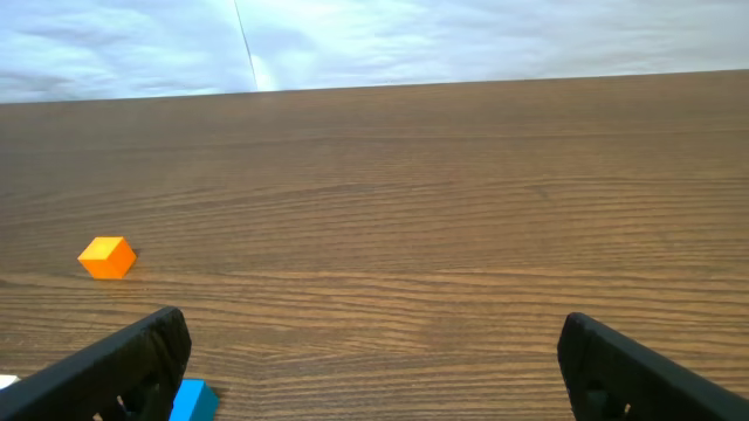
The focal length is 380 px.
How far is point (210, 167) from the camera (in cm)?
46.3
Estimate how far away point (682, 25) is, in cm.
53.1
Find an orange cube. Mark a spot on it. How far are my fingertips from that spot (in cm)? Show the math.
Where the fingertips would meet: pixel (373, 332), depth ≈ 9.9 cm
Orange cube: pixel (108, 256), depth ≈ 32.0 cm
Forward = object depth − fingertip depth = 32.0 − 9.9 = 22.1 cm
Right of the fingertips ≈ -22.3 cm
Down from the fingertips ≈ 0.5 cm
Total distance = √(forward² + right² + down²) = √(22.1² + (-22.3)² + 0.5²) = 31.4 cm
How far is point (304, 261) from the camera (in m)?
0.33
